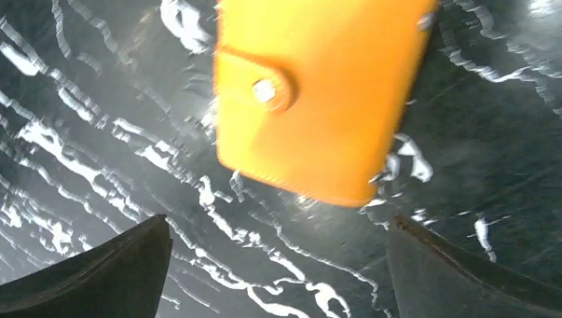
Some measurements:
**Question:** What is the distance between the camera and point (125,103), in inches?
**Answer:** Around 9 inches.

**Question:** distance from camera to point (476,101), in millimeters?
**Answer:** The camera is 163 millimeters from point (476,101).

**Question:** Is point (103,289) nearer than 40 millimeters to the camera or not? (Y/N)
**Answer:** N

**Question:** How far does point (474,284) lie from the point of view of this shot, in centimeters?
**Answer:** Approximately 8 centimeters.

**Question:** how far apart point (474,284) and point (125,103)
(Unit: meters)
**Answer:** Straight line: 0.21 meters.

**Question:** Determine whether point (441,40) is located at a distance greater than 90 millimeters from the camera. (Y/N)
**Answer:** Y

